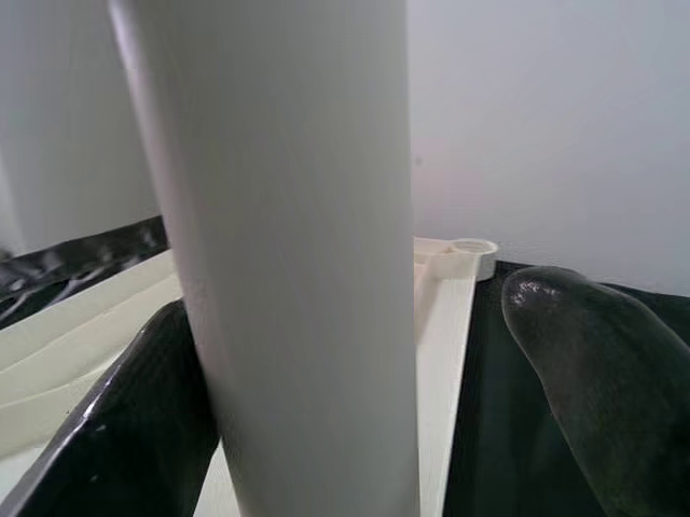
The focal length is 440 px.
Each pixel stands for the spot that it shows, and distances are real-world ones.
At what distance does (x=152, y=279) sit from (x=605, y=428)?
0.484 meters

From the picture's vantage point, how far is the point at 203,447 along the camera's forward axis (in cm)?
6.9

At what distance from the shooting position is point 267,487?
0.072 meters

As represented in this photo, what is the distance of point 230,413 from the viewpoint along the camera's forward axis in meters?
0.069

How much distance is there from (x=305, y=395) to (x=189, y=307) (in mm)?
22

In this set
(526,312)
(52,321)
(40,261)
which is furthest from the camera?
(40,261)

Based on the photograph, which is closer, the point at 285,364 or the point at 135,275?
the point at 285,364

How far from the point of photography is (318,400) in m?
0.065

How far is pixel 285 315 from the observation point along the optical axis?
0.198ft

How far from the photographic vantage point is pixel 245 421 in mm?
68

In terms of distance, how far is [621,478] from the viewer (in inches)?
2.47

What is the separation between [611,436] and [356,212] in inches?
1.99

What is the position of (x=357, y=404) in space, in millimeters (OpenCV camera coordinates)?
(2, 24, 68)

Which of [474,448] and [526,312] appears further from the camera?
[474,448]

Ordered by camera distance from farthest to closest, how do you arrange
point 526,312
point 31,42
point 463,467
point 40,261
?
1. point 31,42
2. point 40,261
3. point 463,467
4. point 526,312

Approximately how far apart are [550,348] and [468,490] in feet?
0.626

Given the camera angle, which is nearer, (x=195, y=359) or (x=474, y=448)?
(x=195, y=359)

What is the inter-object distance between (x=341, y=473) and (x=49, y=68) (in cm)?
95.6

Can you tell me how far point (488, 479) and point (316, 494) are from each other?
0.207 m

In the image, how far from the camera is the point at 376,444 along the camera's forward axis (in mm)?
73

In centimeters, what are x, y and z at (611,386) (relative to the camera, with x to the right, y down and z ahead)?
(4.0, 2.0, 6.5)

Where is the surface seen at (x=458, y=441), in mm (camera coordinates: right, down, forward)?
(70, 115, 265)

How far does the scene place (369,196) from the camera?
0.202 ft
